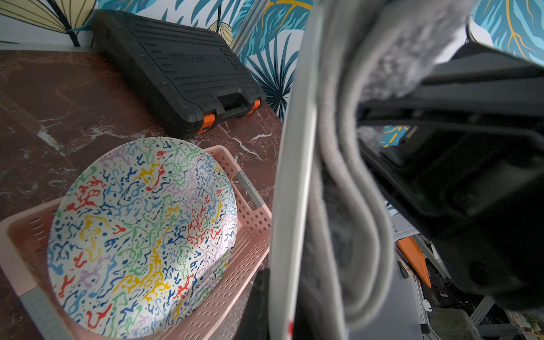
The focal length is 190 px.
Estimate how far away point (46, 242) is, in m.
0.218
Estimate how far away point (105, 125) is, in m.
0.346
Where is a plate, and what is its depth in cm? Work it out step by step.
Pixel: (142, 236)
Edges: (72, 185), (212, 290)
Span in pixels = sqrt((212 - 72)^2 + (290 - 185)^2) = 175 px
Actual span: about 24.1 cm
Distance from the camera = focal length * actual span / span in pixels = 190 * 24.1 / 175 = 26.2 cm
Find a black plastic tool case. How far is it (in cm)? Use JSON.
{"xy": [178, 64], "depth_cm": 43.8}
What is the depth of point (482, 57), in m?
0.079
